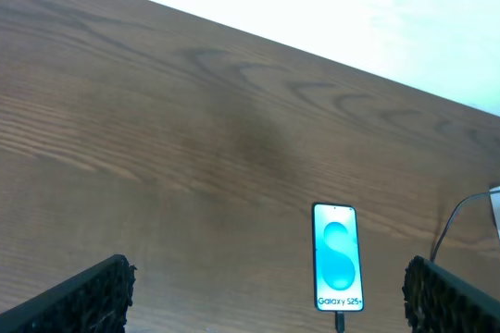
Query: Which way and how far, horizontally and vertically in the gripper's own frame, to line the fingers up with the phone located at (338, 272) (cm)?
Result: Right: 10.1 cm; down: 26.9 cm
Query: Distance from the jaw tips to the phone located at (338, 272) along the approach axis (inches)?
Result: 10.4 in
